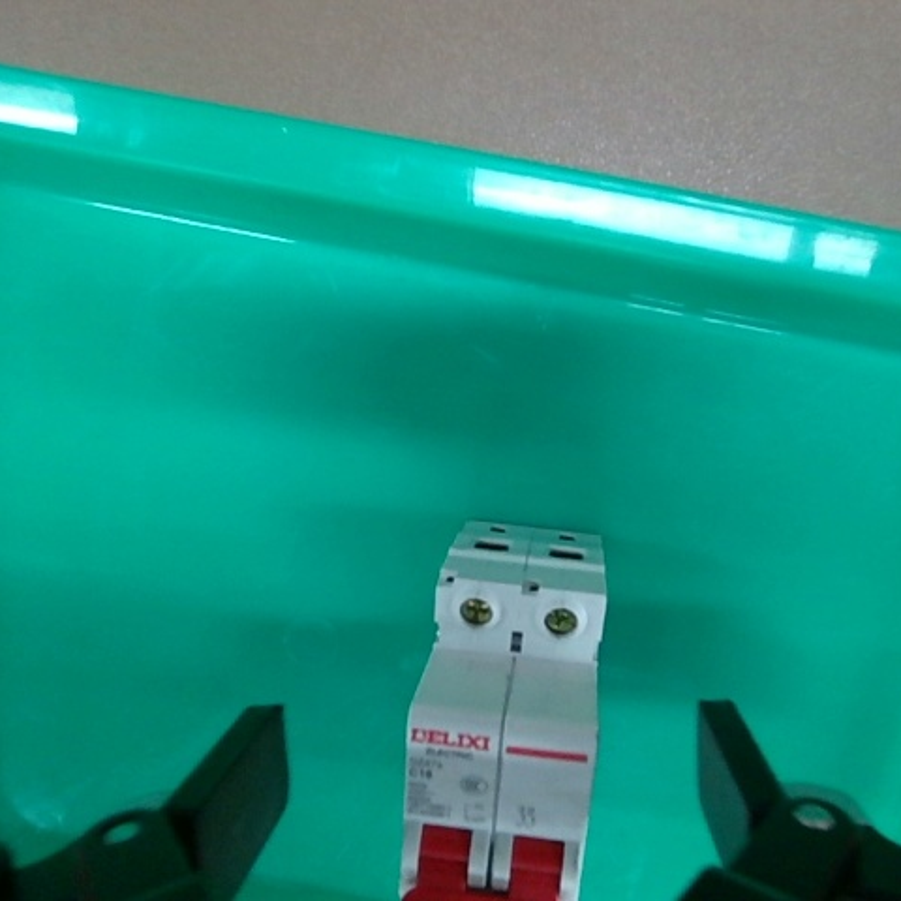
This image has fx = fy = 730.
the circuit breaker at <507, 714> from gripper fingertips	3.4 cm
